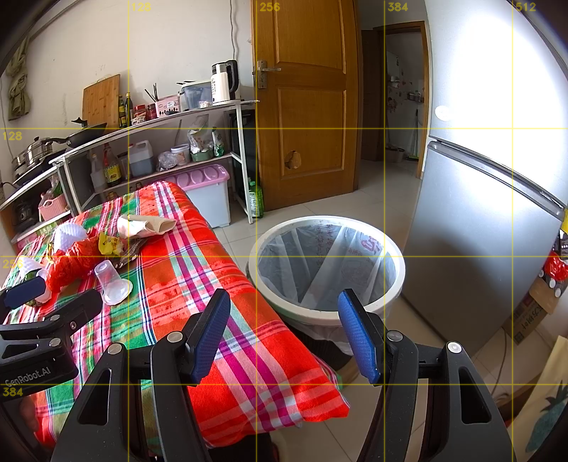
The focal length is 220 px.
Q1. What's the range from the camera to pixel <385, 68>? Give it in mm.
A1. 1963

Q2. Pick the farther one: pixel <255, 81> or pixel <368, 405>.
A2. pixel <255, 81>

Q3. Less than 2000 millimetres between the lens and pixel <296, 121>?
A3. Yes.

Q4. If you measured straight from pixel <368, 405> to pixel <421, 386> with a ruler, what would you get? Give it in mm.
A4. 198

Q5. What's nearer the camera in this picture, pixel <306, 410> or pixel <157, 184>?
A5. pixel <306, 410>

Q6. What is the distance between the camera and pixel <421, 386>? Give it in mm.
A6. 484

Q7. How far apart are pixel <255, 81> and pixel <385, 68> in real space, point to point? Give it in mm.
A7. 2237

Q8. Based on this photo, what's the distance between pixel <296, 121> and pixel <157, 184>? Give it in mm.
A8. 1001

